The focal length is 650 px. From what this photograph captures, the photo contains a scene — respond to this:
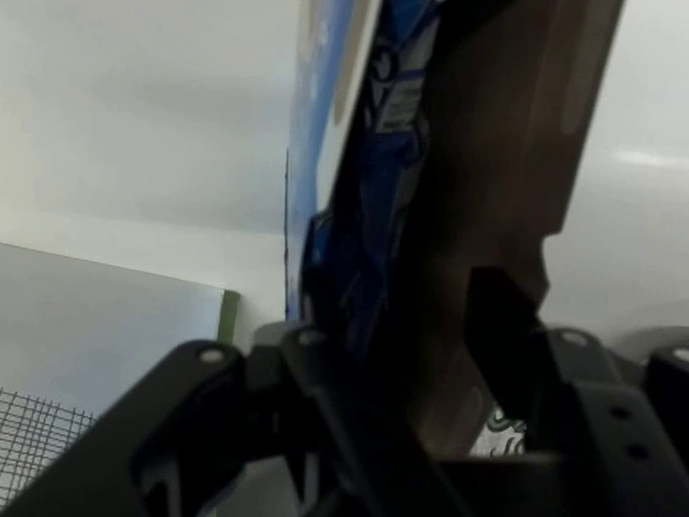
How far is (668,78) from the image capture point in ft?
0.994

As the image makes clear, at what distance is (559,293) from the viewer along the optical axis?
1.240 feet

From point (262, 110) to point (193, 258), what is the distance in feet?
0.299

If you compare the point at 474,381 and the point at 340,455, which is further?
the point at 474,381

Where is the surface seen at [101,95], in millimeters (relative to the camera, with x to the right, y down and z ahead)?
(-107, -72, 277)

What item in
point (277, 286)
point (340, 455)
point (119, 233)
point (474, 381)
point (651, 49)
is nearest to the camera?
point (340, 455)

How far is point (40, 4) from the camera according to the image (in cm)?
25.1

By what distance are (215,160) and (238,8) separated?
0.071 meters

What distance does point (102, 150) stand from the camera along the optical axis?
292 millimetres

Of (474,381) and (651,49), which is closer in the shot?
(474,381)

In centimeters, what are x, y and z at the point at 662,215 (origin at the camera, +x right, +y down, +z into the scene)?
(16.1, -2.2, 35.1)

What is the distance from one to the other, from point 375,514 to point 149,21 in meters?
0.239

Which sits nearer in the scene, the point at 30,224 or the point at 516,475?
the point at 516,475

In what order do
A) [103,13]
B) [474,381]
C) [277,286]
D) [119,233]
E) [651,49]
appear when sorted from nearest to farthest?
1. [474,381]
2. [103,13]
3. [651,49]
4. [119,233]
5. [277,286]

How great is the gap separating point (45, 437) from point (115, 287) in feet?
0.299

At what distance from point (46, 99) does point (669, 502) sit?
0.275m

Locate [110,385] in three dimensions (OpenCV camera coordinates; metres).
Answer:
(-0.102, 0.055, 0.278)

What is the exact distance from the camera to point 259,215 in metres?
0.324

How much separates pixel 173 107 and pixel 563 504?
0.241 m

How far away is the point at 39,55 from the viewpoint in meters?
0.263

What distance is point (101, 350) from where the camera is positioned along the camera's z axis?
289 mm

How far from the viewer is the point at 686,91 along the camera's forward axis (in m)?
0.309

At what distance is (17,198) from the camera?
0.994ft
